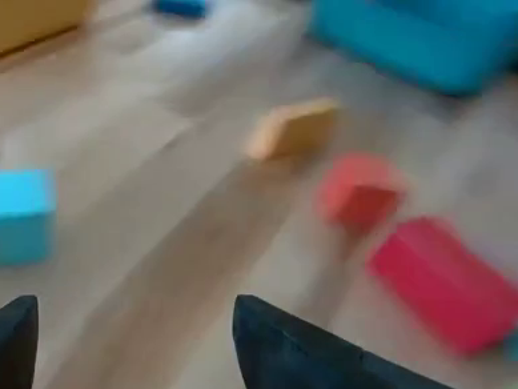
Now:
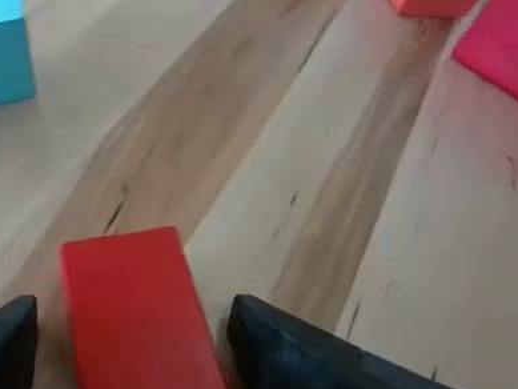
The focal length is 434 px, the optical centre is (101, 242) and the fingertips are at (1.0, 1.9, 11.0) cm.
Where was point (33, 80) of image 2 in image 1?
[48, 248]
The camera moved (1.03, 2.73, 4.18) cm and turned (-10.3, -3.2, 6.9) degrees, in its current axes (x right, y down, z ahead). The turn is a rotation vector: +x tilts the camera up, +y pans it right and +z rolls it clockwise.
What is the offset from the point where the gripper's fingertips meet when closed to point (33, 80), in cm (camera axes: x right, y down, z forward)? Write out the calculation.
Match in image 1: (48, 248)
Lens distortion: small
Without the rotation = (48, 248) rotated by (10.3, 3.2, -6.9) degrees = (68, 175)
Parallax in y = 175 - 80 = 95 px
Pixels from centre = 175 - 242 = -67 px
Depth = (focal length * move down - pixels from centre * move ahead) / parallax = (434 * 2.73 - (-67) * 4.18) / 95 = (1184.82 - (-280.06)) / 95 = 1464.88 / 95 = 15.4 cm
Right of the camera = (x - centre x) * depth / focal length = (33 - 101) * 15.4 / 434 = -2.4 cm
Down from the camera = (y - centre y) * depth / focal length = (80 - 242) * 15.4 / 434 = -5.7 cm
Offset = (right, down, depth) - fingertips = (-2.4, -5.7, 15.4) - (1.0, 1.9, 11.0) = (-3.4, -7.6, 4.4) cm
Is that point where the fingertips would close? no
